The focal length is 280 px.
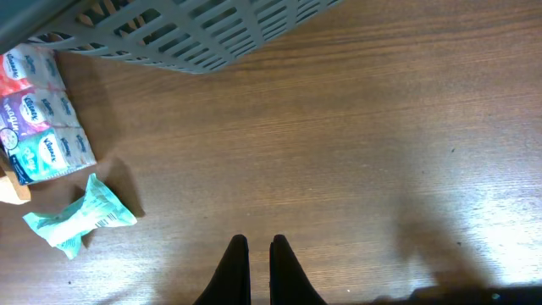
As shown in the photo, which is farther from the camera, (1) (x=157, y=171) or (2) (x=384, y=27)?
(1) (x=157, y=171)

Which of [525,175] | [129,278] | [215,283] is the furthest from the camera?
[129,278]

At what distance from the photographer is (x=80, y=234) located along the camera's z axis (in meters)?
0.380

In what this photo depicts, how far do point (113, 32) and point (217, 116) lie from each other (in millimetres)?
225

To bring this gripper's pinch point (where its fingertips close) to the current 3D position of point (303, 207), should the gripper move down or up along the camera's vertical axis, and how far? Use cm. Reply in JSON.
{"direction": "down", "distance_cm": 3.7}

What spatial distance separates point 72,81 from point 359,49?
0.386 metres

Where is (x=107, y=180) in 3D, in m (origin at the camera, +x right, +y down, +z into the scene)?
(-0.230, 0.038, 0.383)

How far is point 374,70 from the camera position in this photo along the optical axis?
33.1 cm

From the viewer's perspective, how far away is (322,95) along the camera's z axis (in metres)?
0.341

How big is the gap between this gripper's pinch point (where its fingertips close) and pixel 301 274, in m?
0.030

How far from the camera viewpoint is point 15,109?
325 millimetres

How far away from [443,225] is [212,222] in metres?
0.294

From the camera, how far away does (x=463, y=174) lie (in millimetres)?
330

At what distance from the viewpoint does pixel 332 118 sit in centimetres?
34.2

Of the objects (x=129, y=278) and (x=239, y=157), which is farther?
(x=129, y=278)

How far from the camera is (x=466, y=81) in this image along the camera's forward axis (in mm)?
321

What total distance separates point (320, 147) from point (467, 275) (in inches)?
9.56

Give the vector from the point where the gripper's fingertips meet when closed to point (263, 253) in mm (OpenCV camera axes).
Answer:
(-10, 101, 272)

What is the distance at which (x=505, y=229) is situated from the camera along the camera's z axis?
0.330 meters

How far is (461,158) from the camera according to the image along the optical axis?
329 mm

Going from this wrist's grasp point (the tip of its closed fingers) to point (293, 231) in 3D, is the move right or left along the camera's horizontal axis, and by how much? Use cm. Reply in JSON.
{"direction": "right", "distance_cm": 2.9}

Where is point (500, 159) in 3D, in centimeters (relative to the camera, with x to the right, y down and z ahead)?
(27.3, 0.8, 32.4)

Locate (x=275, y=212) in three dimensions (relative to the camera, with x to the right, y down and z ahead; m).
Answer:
(0.005, 0.077, 0.360)

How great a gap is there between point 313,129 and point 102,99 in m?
0.289

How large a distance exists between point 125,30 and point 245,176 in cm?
24.2

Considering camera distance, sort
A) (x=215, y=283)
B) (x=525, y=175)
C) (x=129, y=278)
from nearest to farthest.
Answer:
1. (x=215, y=283)
2. (x=525, y=175)
3. (x=129, y=278)

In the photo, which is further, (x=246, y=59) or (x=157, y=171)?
(x=157, y=171)
